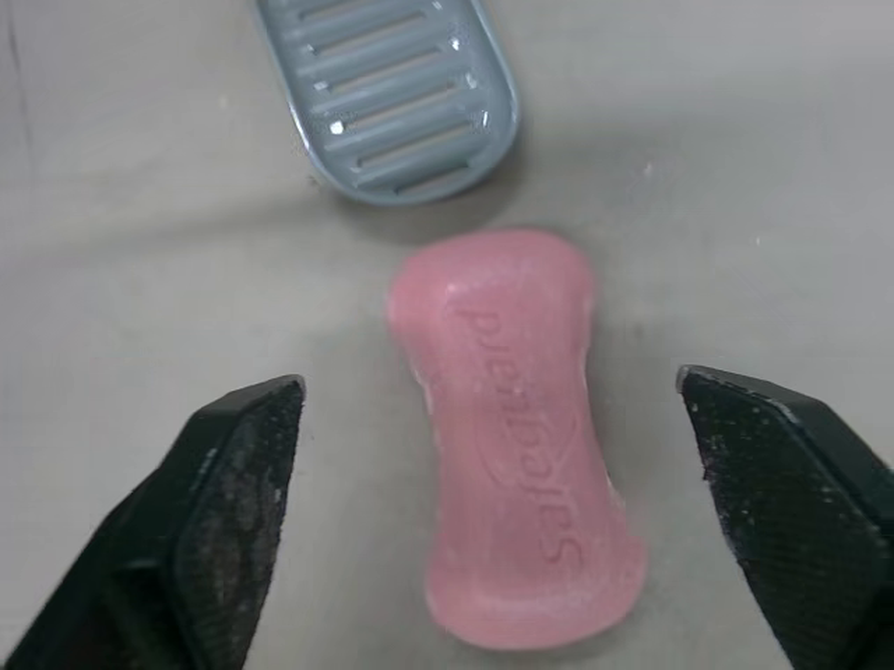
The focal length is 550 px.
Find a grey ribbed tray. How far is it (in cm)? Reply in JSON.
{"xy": [401, 90], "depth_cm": 15.1}
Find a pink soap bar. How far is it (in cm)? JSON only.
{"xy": [538, 561], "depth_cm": 10.6}
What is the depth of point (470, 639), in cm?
10.2
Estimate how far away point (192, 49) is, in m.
0.15
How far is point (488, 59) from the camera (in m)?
0.15
